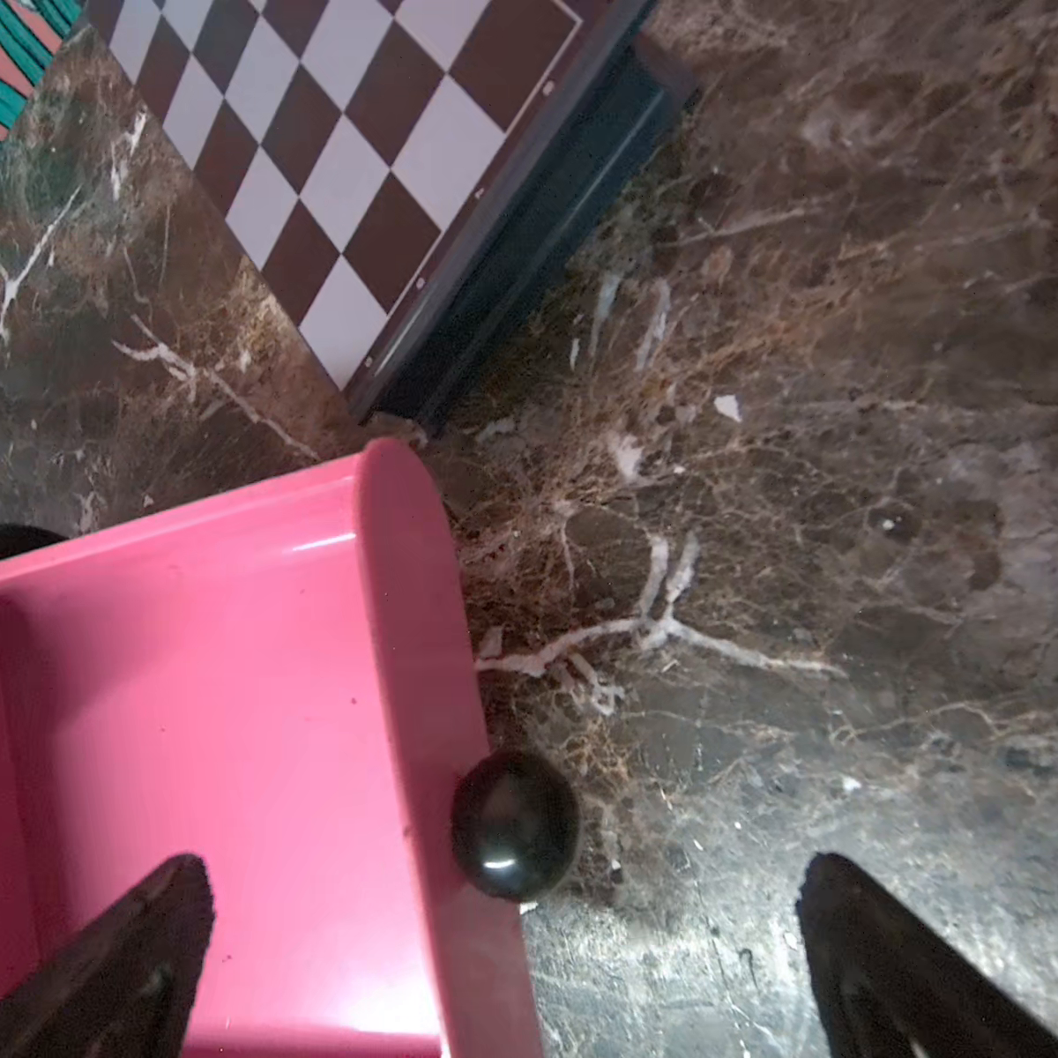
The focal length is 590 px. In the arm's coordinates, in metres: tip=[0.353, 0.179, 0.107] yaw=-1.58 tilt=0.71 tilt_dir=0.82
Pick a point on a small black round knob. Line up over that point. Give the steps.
Small black round knob: at (522, 857)
Going straight down, the gripper lands at: (674, 727)
Error right in the picture ≈ -0.015 m
Error up in the picture ≈ -0.013 m
Picture right, in the arm's axes = (cos(yaw), sin(yaw)) = (cos(-1.58), sin(-1.58)) = (-0.009, -1.000)
Picture up, in the arm's axes = (-sin(yaw), cos(yaw)) = (1.000, -0.009)
Move = error right × picture right + error up × picture up = -0.015 × (-0.009, -1.000) + (-0.013) × (1.000, -0.009) = (-0.013, 0.015) m
Goal = tip + move = (0.353, 0.179) + (-0.013, 0.015) = (0.340, 0.194) m
Distance to move = √((-0.013)² + 0.015²) = 0.01985 m
Lined up before moving (within 0.02 m)? 0.01985 < 0.02, so yes
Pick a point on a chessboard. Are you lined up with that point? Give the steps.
Chessboard: at (346, 115)
Going straight down, the gripper lands at: (674, 727)
Error right in the picture ≈ -0.088 m
Error up in the picture ≈ 0.171 m
Picture right, in the arm's axes = (cos(yaw), sin(yaw)) = (cos(-1.58), sin(-1.58)) = (-0.009, -1.000)
Picture up, in the arm's axes = (-sin(yaw), cos(yaw)) = (1.000, -0.009)
Move = error right × picture right + error up × picture up = -0.088 × (-0.009, -1.000) + 0.171 × (1.000, -0.009) = (0.172, 0.086) m
Goal = tip + move = (0.353, 0.179) + (0.172, 0.086) = (0.525, 0.265) m
Distance to move = √(0.172² + 0.086²) = 0.192 m
Lined up (within 0.02 m)? 0.192 ≥ 0.02, so no
